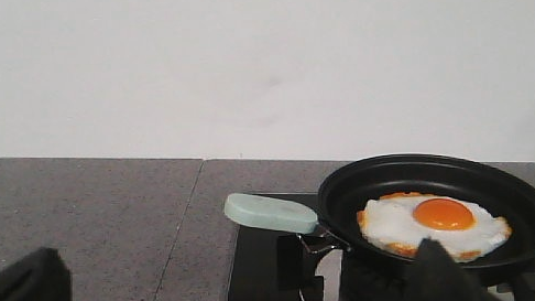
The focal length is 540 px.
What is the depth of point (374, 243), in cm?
39.0
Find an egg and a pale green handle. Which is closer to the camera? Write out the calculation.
Egg: pixel (397, 221), depth: about 40.2 cm
Pale green handle: pixel (248, 210), depth: about 33.9 cm
Comparison: 33.9 < 40.2
Closer: pale green handle
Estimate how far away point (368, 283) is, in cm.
39.8
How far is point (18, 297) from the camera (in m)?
0.084
